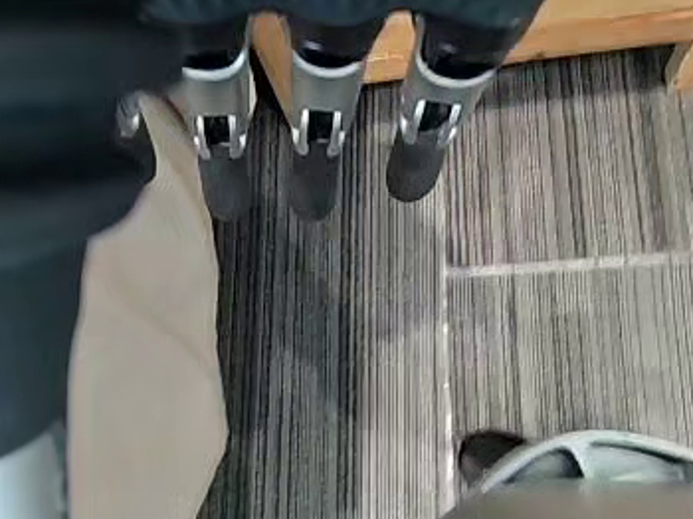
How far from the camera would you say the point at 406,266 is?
28.0 in.
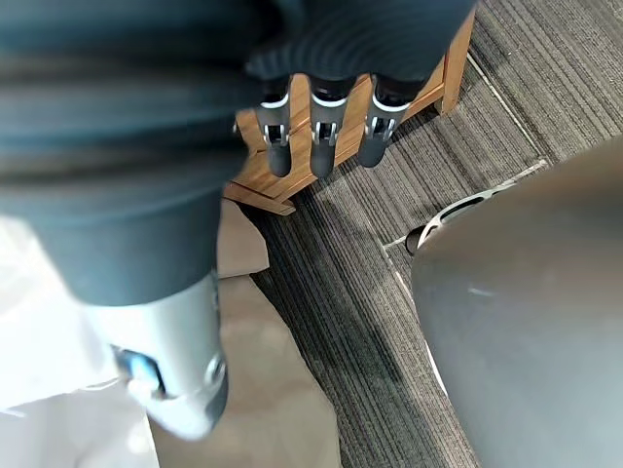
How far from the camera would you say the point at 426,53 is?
2.7 in.
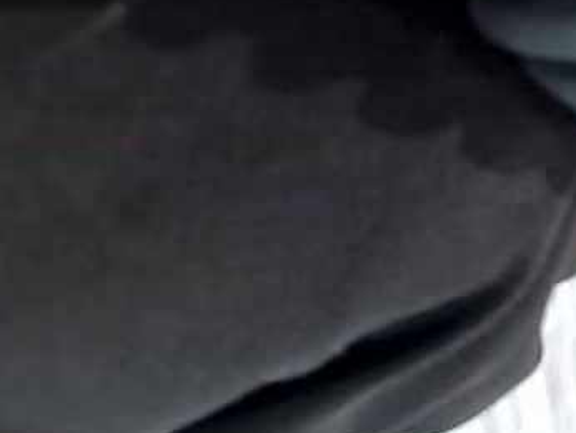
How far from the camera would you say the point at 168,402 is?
2.9 in.
